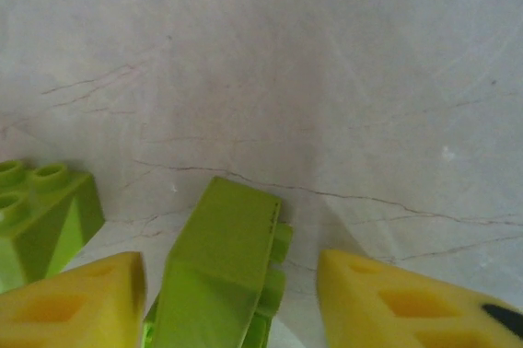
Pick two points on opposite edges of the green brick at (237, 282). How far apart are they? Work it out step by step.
True span ≈ 2.5 cm
Edges: (166, 260), (281, 296)
Apparent span = sqrt((281 - 166)^2 + (296 - 260)^2) = 121 px
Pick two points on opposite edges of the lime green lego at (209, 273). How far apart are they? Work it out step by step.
True span ≈ 2.5 cm
Edges: (166, 260), (281, 296)
Apparent span = sqrt((281 - 166)^2 + (296 - 260)^2) = 121 px
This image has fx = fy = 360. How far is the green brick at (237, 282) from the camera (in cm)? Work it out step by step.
Depth = focal length * true span / apparent span = 360 * 2.5 / 121 = 7.4 cm
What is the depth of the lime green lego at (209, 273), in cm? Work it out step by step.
Depth = focal length * true span / apparent span = 360 * 2.5 / 121 = 7.4 cm
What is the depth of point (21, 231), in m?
0.08
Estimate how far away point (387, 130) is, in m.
0.08
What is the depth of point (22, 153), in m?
0.11
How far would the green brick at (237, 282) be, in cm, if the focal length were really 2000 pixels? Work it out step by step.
Depth = focal length * true span / apparent span = 2000 * 2.5 / 121 = 41.3 cm
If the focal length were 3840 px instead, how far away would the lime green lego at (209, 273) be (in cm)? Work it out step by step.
Depth = focal length * true span / apparent span = 3840 * 2.5 / 121 = 79.3 cm
